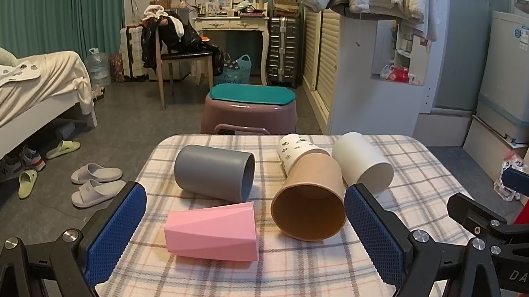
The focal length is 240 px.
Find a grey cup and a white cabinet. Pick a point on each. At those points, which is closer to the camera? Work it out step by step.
Grey cup: pixel (214, 171), depth ~ 31.0 cm
White cabinet: pixel (372, 83), depth ~ 122.0 cm
Comparison: 31.0 < 122.0
Answer: grey cup
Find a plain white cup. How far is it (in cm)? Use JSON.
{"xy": [362, 167], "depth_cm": 30.5}
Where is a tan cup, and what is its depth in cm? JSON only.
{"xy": [311, 203], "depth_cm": 32.1}
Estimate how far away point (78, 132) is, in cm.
151.6
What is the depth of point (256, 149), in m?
0.460
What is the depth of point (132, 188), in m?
0.096
